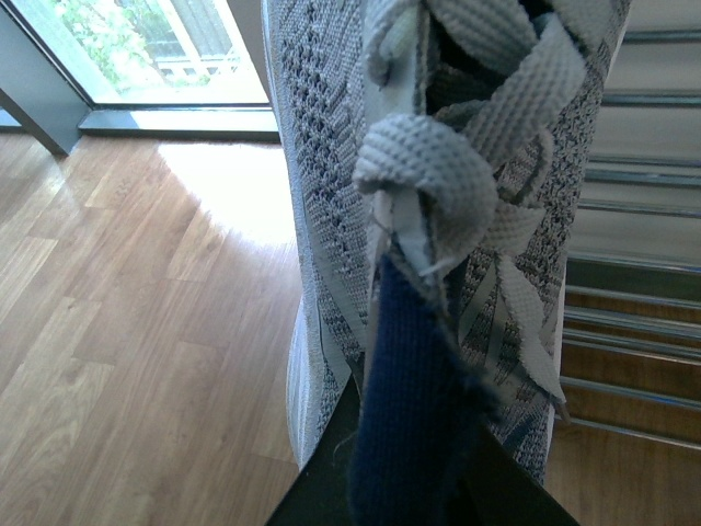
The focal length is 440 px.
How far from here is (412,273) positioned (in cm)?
6.2

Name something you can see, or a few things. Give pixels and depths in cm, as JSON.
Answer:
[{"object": "grey knit white-soled sneaker", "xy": [330, 164], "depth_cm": 8.8}]

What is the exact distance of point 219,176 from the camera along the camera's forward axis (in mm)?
1062

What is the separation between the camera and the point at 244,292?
857mm

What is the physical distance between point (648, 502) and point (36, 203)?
1.39 metres

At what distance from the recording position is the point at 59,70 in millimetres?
1023

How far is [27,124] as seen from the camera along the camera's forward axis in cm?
102.2

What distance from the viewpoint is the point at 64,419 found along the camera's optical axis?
2.514ft

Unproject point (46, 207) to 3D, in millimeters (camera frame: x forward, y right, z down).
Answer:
(1102, -773, -156)

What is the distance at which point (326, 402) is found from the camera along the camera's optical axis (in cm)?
9.9

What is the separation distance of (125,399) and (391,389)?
0.84 meters

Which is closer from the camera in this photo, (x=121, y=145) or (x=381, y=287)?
(x=381, y=287)

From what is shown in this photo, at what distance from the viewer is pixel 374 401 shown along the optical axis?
62 mm

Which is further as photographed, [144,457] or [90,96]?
[90,96]

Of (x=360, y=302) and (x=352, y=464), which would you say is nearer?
(x=352, y=464)

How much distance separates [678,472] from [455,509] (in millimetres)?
683

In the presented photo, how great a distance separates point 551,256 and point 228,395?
2.353 feet

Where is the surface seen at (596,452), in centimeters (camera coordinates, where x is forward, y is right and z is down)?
(58.9, 33.5, 24.9)
